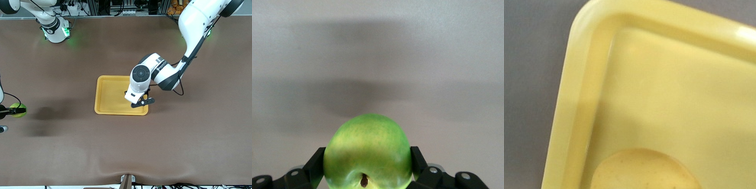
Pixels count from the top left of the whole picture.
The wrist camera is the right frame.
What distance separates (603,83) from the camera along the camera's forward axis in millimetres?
235

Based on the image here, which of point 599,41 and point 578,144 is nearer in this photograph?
point 599,41

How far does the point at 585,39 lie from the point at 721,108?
115 mm

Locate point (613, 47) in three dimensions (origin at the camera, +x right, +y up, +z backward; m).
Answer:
(-0.012, 0.034, -0.226)

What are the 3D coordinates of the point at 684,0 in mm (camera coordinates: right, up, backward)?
(39, 68, -213)

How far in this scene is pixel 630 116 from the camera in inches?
9.38

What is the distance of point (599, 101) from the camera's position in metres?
0.240

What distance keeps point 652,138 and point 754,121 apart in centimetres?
8.3

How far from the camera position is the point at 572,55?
21.9cm

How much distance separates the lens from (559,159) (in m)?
0.243

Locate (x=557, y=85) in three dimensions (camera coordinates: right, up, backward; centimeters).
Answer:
(-5.7, 0.7, -24.6)

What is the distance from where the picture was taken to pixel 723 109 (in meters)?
0.228

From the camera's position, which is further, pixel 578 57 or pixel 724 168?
pixel 724 168

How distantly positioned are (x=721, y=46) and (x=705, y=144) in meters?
0.079

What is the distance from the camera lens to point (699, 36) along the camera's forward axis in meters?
0.209

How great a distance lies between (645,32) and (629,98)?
2.07 inches

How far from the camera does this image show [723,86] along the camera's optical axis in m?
0.224

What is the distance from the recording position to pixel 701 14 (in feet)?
0.651

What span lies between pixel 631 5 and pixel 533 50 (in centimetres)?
8.5

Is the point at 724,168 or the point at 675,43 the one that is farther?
the point at 724,168

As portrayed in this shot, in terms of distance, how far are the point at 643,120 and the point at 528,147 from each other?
0.102 m
